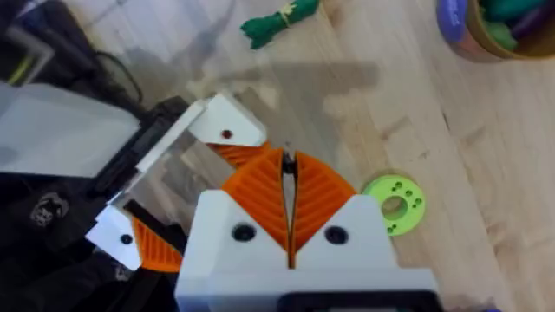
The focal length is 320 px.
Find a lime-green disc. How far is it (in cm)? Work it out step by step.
Position in the image: (390, 186)
Edges: (382, 176), (414, 226)
Span in pixels = sqrt((414 - 382)**2 + (226 - 176)**2) = 59 px
Real span ~ 8.7 cm
Distance = focal length * real span / span in pixels = 320 * 8.7 / 59 = 47.2 cm
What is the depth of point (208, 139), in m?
0.255
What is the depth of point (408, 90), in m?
0.428
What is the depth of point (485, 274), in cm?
49.2
